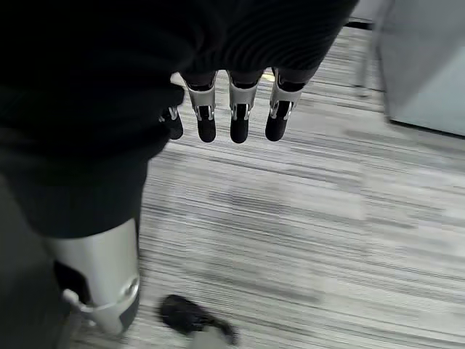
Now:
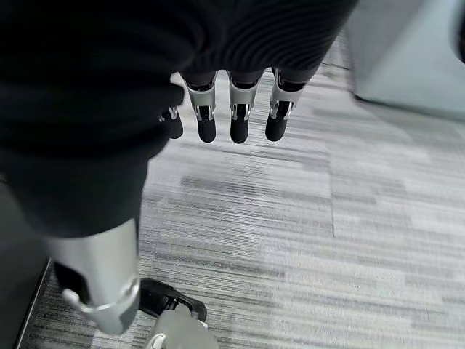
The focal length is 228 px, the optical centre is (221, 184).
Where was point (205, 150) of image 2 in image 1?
[232, 166]
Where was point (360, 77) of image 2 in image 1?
[393, 99]
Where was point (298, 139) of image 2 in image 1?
[329, 158]
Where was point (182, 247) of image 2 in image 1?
[210, 264]
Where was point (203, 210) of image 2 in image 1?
[230, 227]
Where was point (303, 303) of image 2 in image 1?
[339, 333]
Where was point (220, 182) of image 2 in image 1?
[249, 199]
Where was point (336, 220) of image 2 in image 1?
[372, 244]
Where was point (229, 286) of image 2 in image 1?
[259, 310]
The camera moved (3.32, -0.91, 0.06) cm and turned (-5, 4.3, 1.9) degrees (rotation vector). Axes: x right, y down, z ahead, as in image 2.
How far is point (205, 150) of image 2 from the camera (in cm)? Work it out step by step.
Same point in image 1: (232, 166)
Lens distortion: small
With the camera's turn undone = (232, 166) rotated by (5, -4.3, -1.9) degrees = (214, 146)
Shift in x = 214 - 205 = 9 px, too small to triangulate
Estimated depth: about 67.1 cm
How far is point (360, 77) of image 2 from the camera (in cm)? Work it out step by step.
Same point in image 1: (393, 99)
Lens distortion: small
With the camera's turn undone = (393, 99) rotated by (5, -4.3, -1.9) degrees = (370, 75)
Shift in x = 370 - 360 = 10 px
Pixels from centre = 370 - 221 = 149 px
Depth = (focal length * move right - pixels from centre * move ahead) / shift = (228 * 3.32 - 149 * 0.06) / 10 = (756.96 - 8.94) / 10 = 748.02 / 10 = 74.8 cm
